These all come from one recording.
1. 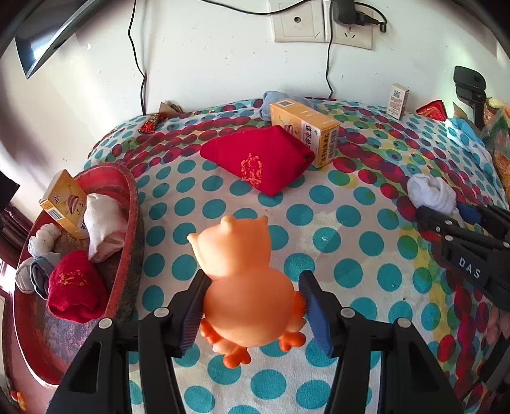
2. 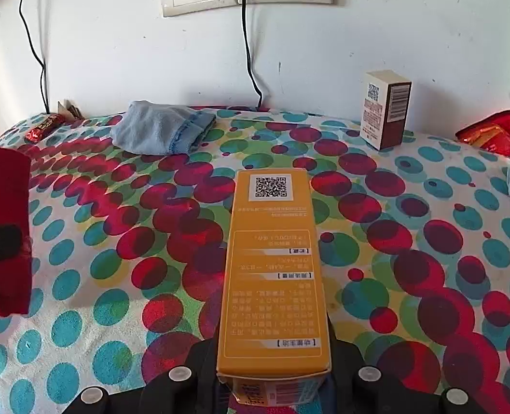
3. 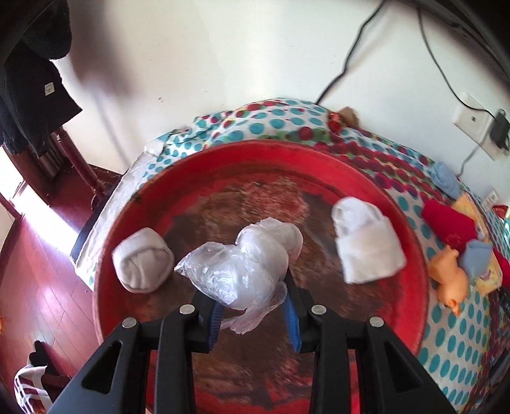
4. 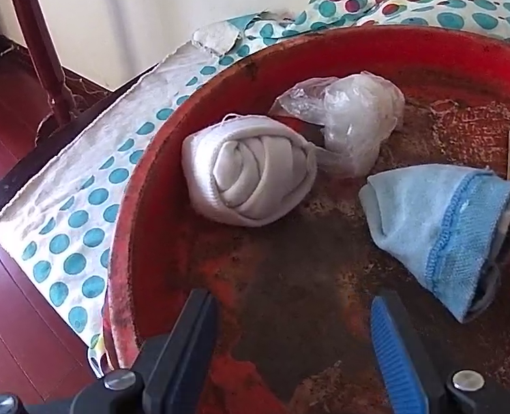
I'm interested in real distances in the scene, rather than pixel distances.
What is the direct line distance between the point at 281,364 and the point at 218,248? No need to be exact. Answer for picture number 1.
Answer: about 9 centimeters
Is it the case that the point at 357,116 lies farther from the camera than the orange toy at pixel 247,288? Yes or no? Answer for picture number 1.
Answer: yes
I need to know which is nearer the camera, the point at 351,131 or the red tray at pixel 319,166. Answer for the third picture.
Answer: the red tray at pixel 319,166
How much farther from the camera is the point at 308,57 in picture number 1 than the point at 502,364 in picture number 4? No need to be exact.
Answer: 12 centimeters
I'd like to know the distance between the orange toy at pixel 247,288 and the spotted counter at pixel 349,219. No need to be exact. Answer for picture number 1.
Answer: about 12 centimeters
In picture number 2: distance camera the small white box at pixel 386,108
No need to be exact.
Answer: about 20 centimeters
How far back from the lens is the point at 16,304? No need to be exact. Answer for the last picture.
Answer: about 85 centimeters
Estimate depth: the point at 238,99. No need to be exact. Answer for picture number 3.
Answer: about 40 centimeters
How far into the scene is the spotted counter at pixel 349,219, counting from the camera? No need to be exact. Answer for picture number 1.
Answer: about 17 centimeters
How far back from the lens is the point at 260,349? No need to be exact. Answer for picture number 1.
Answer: about 11 centimeters
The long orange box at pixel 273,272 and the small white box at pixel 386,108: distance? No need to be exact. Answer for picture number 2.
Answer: about 18 centimeters
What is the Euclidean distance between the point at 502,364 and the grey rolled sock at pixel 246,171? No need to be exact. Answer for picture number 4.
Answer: about 14 centimeters
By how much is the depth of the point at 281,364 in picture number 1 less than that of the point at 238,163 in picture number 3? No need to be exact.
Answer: 14 centimeters
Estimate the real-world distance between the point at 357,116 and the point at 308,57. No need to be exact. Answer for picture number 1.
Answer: about 13 centimeters
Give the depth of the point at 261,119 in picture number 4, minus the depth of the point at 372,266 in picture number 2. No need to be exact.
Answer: 4 centimeters
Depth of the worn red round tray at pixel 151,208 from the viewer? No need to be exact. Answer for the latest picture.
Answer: about 18 centimeters
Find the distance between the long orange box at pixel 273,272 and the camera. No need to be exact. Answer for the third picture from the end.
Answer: about 9 centimeters
